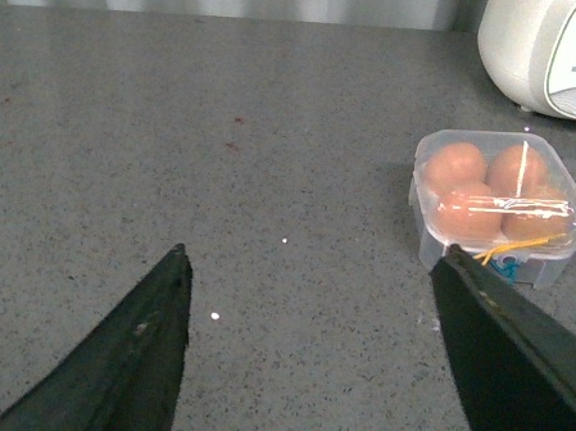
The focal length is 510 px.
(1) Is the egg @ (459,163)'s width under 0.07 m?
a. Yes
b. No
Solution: a
